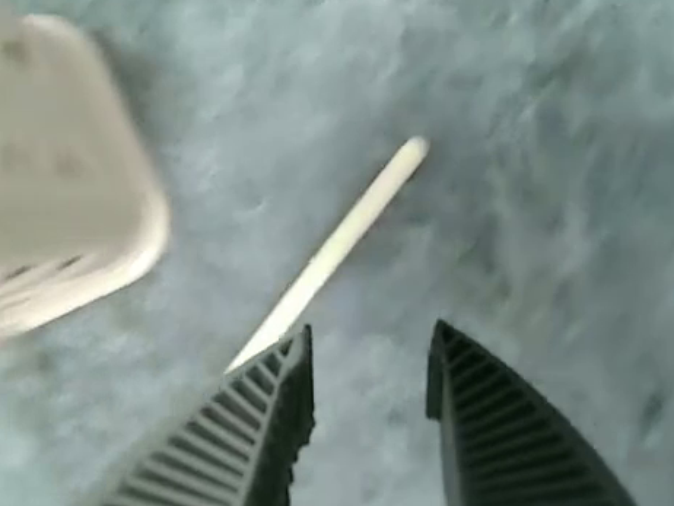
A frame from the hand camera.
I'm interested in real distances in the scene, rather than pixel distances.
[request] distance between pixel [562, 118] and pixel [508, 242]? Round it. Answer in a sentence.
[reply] Pixel [562, 118] and pixel [508, 242] sit about 3 cm from each other.
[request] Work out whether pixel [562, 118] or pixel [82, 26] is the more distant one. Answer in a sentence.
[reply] Of the pair pixel [562, 118] and pixel [82, 26], the one farther out is pixel [82, 26].
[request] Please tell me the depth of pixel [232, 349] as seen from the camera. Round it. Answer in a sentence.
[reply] The camera sees pixel [232, 349] at a depth of 17 cm.
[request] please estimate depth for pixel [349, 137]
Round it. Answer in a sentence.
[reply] In this image, the depth of pixel [349, 137] is roughly 16 cm.
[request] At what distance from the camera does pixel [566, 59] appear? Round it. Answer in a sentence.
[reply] The distance from the camera to pixel [566, 59] is 14 cm.
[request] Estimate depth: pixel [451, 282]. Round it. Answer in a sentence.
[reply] The camera is separated from pixel [451, 282] by 15 cm.
